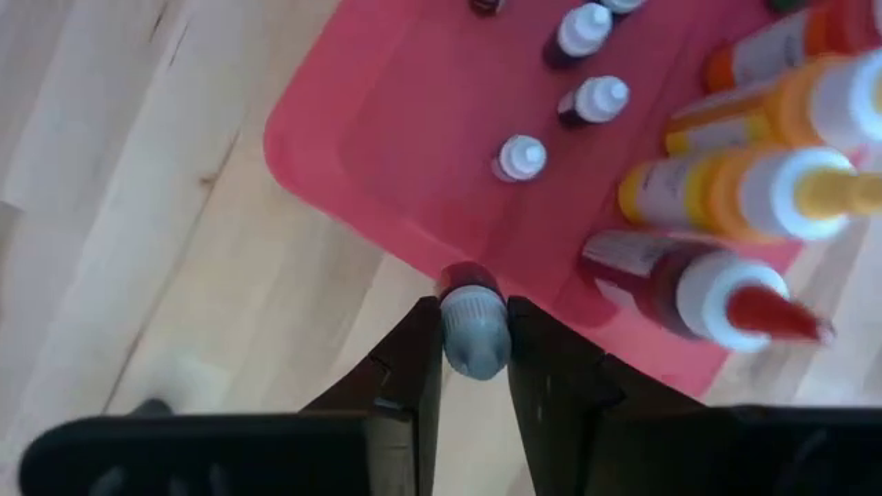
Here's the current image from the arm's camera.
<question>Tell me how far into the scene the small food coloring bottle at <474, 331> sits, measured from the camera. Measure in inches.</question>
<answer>Somewhere near 3.7 in.</answer>
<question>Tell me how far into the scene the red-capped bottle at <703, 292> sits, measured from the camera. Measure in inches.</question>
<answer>Somewhere near 5.3 in.</answer>
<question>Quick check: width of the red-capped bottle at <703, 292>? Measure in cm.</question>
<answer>I'd estimate 3.0 cm.</answer>
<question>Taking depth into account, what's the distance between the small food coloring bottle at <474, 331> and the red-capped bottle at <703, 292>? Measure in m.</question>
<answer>Close to 0.084 m.</answer>
